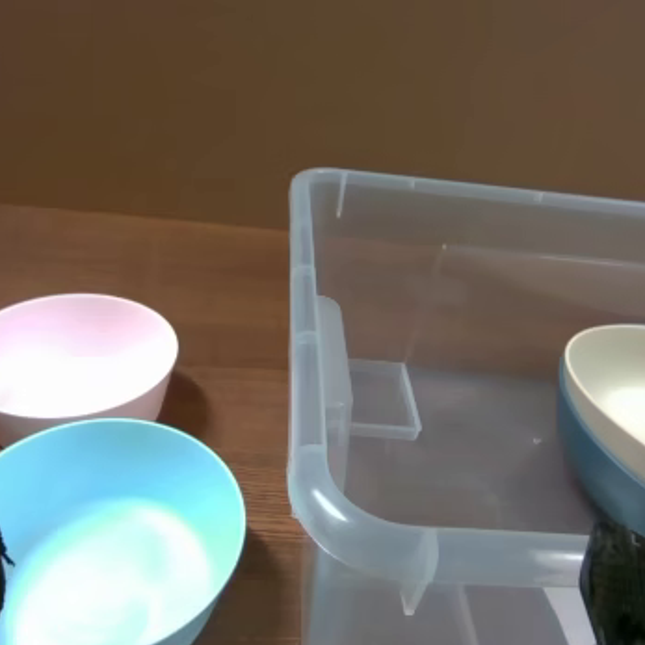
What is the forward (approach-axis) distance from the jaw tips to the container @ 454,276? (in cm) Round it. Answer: 30cm.
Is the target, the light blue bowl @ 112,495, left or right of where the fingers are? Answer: Left.
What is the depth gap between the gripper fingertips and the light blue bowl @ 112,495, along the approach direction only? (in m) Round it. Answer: 0.16m.
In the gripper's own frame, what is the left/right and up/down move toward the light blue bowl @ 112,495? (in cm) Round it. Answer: Left by 9cm, then down by 13cm.
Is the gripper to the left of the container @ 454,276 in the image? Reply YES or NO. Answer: YES.
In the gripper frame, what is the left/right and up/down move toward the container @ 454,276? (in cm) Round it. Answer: Right by 10cm, then down by 7cm.
